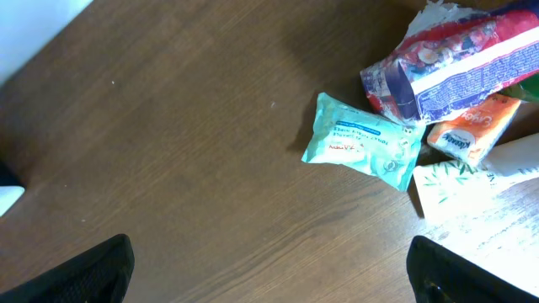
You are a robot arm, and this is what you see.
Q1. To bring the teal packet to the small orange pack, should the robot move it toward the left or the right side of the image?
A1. right

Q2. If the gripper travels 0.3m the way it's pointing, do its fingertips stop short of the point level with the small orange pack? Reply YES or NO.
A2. NO

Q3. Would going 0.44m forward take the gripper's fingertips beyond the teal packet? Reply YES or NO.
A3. YES

